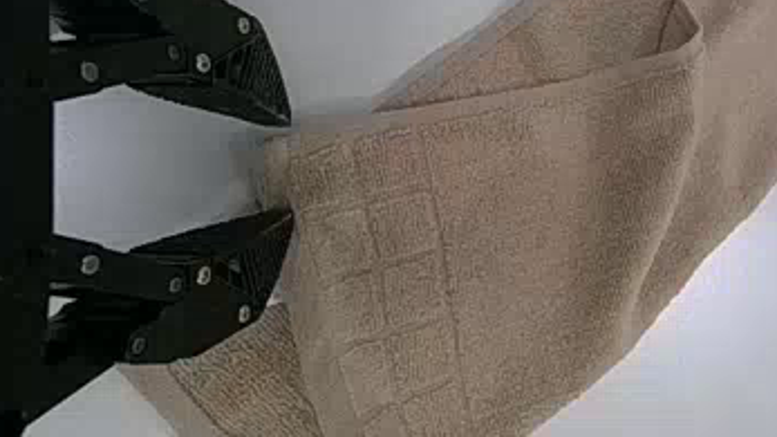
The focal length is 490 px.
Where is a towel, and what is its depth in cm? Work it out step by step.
Position in the image: (516, 207)
Edges: (465, 40), (646, 328)
Apparent size = √((646 - 465)² + (328 - 40)²) = 340 px
True size ≈ 18.4 cm
Distance = focal length · true size / apparent size = 490 · 18.4 / 340 = 26.5 cm
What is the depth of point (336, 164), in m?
0.204
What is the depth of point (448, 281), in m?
0.227
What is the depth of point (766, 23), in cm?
31.3
